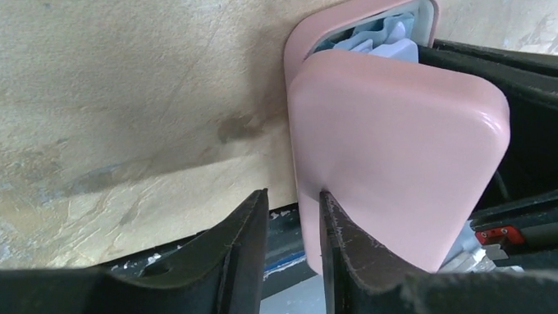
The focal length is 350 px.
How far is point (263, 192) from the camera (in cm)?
14.5
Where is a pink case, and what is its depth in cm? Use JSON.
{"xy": [400, 124], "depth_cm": 10.7}
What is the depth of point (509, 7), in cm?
20.1
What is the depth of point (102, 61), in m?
0.10
